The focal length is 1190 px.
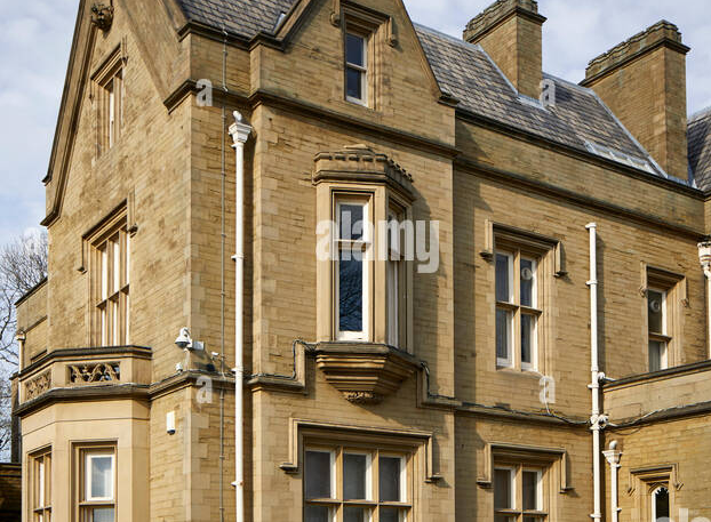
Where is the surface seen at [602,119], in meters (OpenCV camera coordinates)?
(5.83, -3.33, 28.02)

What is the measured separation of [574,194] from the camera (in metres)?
23.2

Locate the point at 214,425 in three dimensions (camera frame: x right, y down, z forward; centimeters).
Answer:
(-205, 239, 1726)

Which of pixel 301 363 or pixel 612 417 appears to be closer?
pixel 301 363

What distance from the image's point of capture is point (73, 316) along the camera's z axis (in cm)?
2271

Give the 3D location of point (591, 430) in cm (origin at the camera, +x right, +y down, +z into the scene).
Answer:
(450, 322, 2251)

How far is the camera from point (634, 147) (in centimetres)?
2758

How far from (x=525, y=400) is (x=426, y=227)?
3.94 m

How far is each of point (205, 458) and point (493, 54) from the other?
14239 mm

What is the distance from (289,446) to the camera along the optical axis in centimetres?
1767

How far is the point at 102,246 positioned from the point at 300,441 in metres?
6.58

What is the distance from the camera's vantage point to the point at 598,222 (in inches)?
933

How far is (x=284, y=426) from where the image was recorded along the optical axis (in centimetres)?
1775

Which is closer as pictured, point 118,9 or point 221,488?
point 221,488

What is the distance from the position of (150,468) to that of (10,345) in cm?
3080

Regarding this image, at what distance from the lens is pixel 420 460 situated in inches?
758

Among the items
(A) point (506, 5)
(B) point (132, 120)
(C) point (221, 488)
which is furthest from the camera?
(A) point (506, 5)

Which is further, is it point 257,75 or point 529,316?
point 529,316

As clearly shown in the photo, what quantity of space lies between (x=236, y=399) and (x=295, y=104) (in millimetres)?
4791

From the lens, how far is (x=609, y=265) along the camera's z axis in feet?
77.8

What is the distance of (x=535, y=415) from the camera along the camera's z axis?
2159 centimetres

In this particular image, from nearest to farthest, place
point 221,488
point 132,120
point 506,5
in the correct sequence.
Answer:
point 221,488
point 132,120
point 506,5

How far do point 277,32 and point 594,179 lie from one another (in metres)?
7.78
